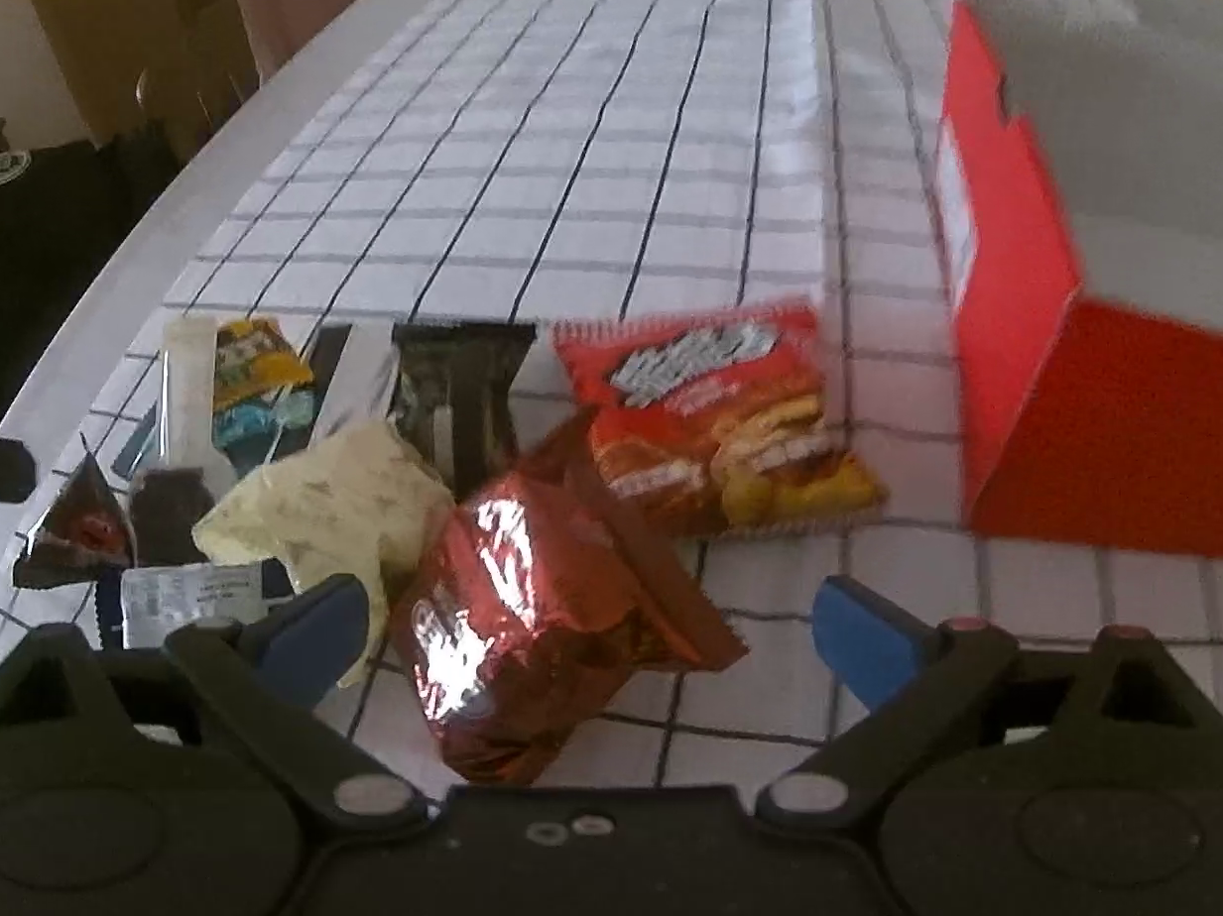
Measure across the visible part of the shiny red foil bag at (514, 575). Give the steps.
True size ≈ 6.5 cm
Edge pixels: (466, 499), (600, 712)
Size in pixels = √((600 - 466)² + (712 - 499)²) = 252 px
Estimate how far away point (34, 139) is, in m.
1.50
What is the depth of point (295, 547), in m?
0.18
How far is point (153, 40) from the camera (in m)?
1.88
